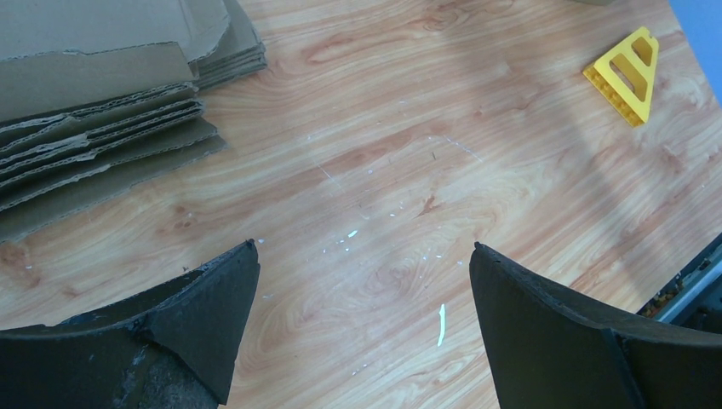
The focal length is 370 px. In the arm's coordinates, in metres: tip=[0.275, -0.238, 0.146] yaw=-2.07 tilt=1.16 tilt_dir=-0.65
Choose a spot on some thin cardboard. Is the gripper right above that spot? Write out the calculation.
Thin cardboard: at (91, 25)
Where the gripper would land: (305, 272)
Error right in the image ≈ -0.138 m
Error up in the image ≈ 0.128 m
Image right, in the arm's axes = (cos(yaw), sin(yaw)) = (cos(-2.07), sin(-2.07)) = (-0.479, -0.878)
Image up, in the arm's axes = (-sin(yaw), cos(yaw)) = (0.878, -0.479)
Move = error right × image right + error up × image up = -0.138 × (-0.479, -0.878) + 0.128 × (0.878, -0.479) = (0.178, 0.060) m
Target = tip + move = (0.275, -0.238) + (0.178, 0.060) = (0.453, -0.178) m
Length of the move = √(0.178² + 0.060²) = 0.188 m
Lined up (within 0.02 m)? 0.188 ≥ 0.02, so no
